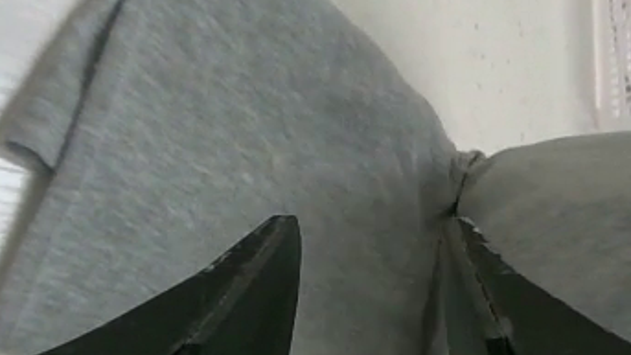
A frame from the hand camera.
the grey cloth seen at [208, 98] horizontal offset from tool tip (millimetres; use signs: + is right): -60
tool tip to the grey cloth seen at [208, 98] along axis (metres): 0.096
